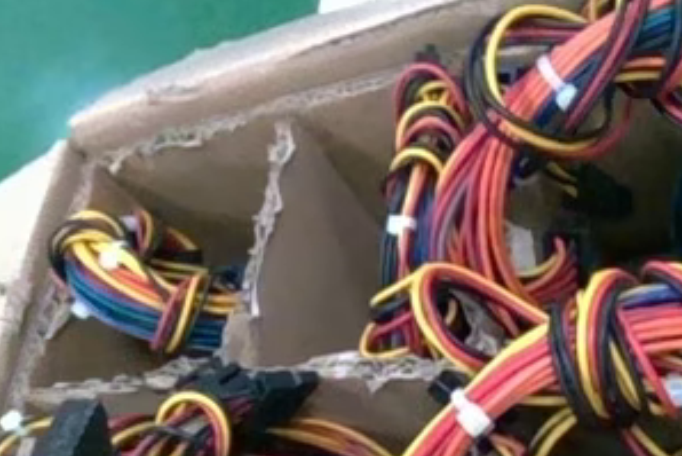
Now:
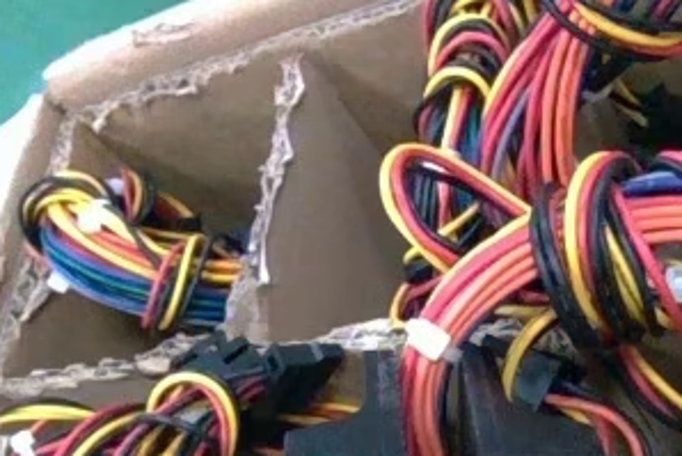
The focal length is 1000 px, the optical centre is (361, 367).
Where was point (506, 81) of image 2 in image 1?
[453, 167]
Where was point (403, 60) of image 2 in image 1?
[380, 125]
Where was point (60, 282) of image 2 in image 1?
[82, 310]
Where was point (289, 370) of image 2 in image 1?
[273, 392]
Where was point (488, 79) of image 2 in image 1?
[442, 160]
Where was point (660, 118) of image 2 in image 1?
[587, 189]
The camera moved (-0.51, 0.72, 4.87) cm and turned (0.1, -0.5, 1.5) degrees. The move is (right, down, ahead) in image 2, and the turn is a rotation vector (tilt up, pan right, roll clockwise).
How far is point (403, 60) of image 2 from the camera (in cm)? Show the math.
Match in image 1: (380, 125)
Lens distortion: small
Corrected for the turn = (380, 125) rotated by (-0.1, 0.5, -1.5) degrees = (382, 126)
Shift in y = 126 - 60 = 66 px
Pixels from centre = 126 - 367 = -241 px
Depth = (focal length * move down - pixels from centre * move ahead) / shift = (1000 * 0.72 - (-241) * 4.87) / 66 = (720 - (-1173.67)) / 66 = 1893.67 / 66 = 28.7 cm
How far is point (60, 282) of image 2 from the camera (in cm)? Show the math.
Match in image 1: (82, 310)
Lens distortion: small
Corrected for the turn = (82, 310) rotated by (-0.1, 0.5, -1.5) degrees = (90, 319)
Shift in y = 319 - 282 = 37 px
Pixels from centre = 319 - 367 = -48 px
Depth = (focal length * move down - pixels from centre * move ahead) / shift = (1000 * 0.72 - (-48) * 4.87) / 37 = (720 - (-233.76)) / 37 = 953.76 / 37 = 25.8 cm
